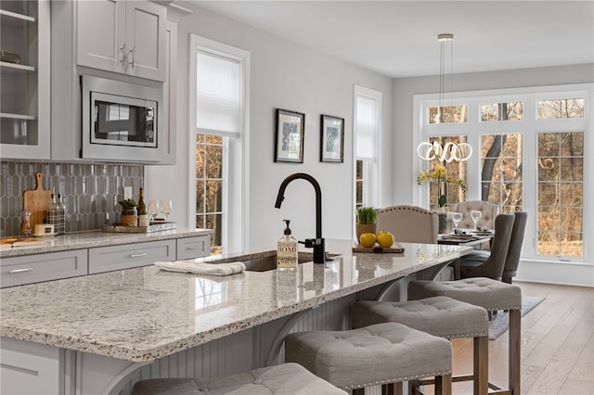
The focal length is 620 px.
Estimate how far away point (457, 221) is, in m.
6.152
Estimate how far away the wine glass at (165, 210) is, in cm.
435.5
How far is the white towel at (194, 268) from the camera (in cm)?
224.8
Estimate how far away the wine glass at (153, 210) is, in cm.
430.3
